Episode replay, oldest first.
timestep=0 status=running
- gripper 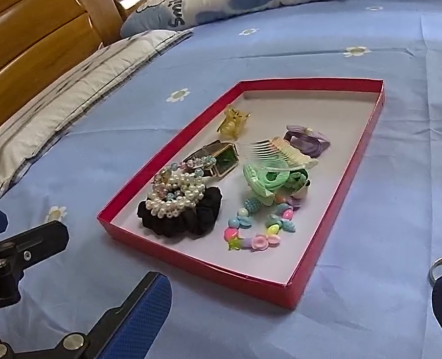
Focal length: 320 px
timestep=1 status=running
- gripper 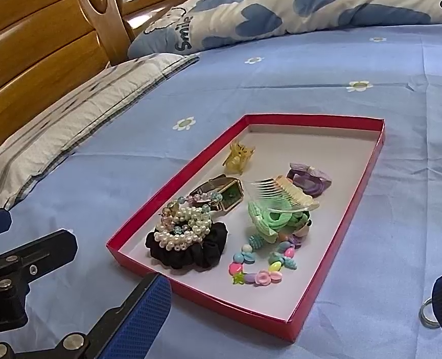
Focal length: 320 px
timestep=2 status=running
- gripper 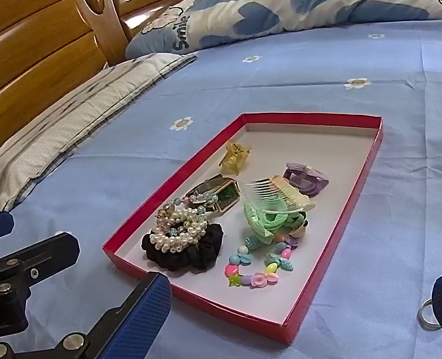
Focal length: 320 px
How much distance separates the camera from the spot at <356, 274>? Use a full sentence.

In this image, the depth of the spot at <356, 274> is roughly 9 in.

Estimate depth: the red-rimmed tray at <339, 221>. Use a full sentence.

The red-rimmed tray at <339, 221> has a depth from the camera of 9 in.

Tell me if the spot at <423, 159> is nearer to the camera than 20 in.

yes

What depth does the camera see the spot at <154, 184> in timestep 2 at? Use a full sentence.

The spot at <154, 184> in timestep 2 sits 17 in from the camera.

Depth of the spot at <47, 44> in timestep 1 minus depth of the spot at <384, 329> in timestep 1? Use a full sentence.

The front-to-back separation from the spot at <384, 329> in timestep 1 back to the spot at <47, 44> in timestep 1 is 30 in.

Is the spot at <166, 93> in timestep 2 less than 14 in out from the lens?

no

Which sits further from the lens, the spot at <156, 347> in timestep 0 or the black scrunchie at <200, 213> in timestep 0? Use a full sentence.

Looking at the black scrunchie at <200, 213> in timestep 0 and the spot at <156, 347> in timestep 0, the one further back is the black scrunchie at <200, 213> in timestep 0.

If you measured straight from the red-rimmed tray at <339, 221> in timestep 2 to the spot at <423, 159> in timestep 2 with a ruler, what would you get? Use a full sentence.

From the red-rimmed tray at <339, 221> in timestep 2 to the spot at <423, 159> in timestep 2 it is 6 in.

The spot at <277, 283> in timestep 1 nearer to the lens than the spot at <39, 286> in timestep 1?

yes

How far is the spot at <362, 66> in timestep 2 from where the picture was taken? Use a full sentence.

The camera depth at the spot at <362, 66> in timestep 2 is 21 in.

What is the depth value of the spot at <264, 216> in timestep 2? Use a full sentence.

The camera is separated from the spot at <264, 216> in timestep 2 by 11 in.

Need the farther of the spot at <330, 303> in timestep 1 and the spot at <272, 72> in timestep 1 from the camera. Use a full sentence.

Comparing the spot at <330, 303> in timestep 1 with the spot at <272, 72> in timestep 1, the object at greater depth is the spot at <272, 72> in timestep 1.

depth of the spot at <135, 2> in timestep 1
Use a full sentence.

The distance between the camera and the spot at <135, 2> in timestep 1 comes out to 48 in.

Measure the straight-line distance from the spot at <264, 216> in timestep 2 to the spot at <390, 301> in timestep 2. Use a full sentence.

Between the spot at <264, 216> in timestep 2 and the spot at <390, 301> in timestep 2, the distance is 5 in.

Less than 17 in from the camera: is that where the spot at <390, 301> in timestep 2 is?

yes

